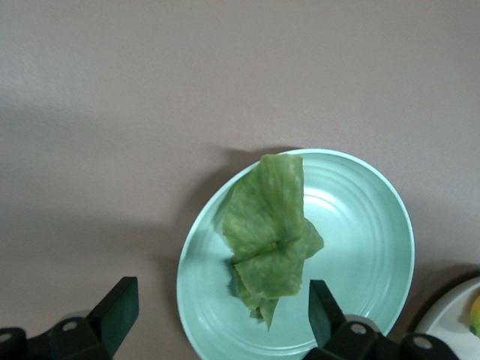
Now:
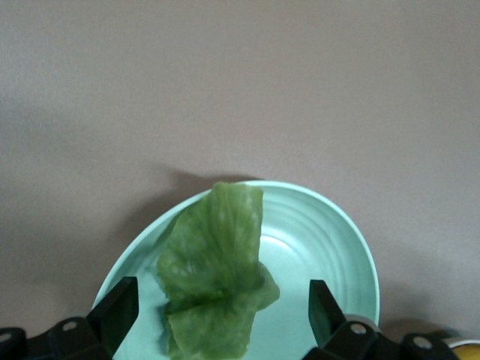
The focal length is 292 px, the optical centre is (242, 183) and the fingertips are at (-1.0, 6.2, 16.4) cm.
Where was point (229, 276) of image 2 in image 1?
[281, 229]
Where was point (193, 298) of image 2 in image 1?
[253, 250]
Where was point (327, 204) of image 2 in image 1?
[360, 164]
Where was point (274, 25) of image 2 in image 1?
[298, 7]
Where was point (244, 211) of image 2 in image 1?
[289, 176]
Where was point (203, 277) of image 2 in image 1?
[260, 232]
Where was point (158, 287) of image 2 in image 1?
[224, 244]
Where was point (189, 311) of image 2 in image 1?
[251, 260]
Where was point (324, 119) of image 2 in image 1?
[351, 87]
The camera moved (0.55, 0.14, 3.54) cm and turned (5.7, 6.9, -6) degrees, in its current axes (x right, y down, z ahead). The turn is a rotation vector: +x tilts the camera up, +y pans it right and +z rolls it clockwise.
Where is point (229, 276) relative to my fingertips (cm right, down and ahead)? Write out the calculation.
In image 1: (281, 229)
Lens distortion: small
Without the rotation = (281, 229) rotated by (-5.7, -6.9, 6) degrees = (239, 261)
Parallax in y = 261 - 276 = -15 px
Pixels from centre = 261 - 183 = 78 px
Depth = (focal length · move down - pixels from centre · move ahead) / parallax = (292 · 0.14 - 78 · 3.54) / (-15) = (40.88 - 276.12) / (-15) = -235.24 / (-15) = 15.7 cm
Right of the camera = (x - centre x) · depth / focal length = (229 - 242) · 15.7 / 292 = -0.7 cm
Down from the camera = (y - centre y) · depth / focal length = (276 - 183) · 15.7 / 292 = 5.0 cm
From the fingertips = (right, down, depth) - fingertips = (-0.7, 5.0, 15.7) - (-1.0, 6.2, 16.4) = (0.3, -1.2, -0.7) cm
Is that point where the fingertips would close? maybe
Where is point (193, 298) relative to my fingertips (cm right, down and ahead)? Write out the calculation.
In image 1: (253, 250)
Lens distortion: small
Without the rotation = (253, 250) rotated by (-5.7, -6.9, 6) degrees = (209, 281)
Parallax in y = 281 - 298 = -17 px
Pixels from centre = 281 - 183 = 98 px
Depth = (focal length · move down - pixels from centre · move ahead) / parallax = (292 · 0.14 - 98 · 3.54) / (-17) = (40.88 - 346.92) / (-17) = -306.04 / (-17) = 18.0 cm
Right of the camera = (x - centre x) · depth / focal length = (193 - 242) · 18.0 / 292 = -3.0 cm
Down from the camera = (y - centre y) · depth / focal length = (298 - 183) · 18.0 / 292 = 7.1 cm
From the fingertips = (right, down, depth) - fingertips = (-3.0, 7.1, 18.0) - (-1.0, 6.2, 16.4) = (-2.0, 0.9, 1.6) cm
Is that point where the fingertips would close? maybe
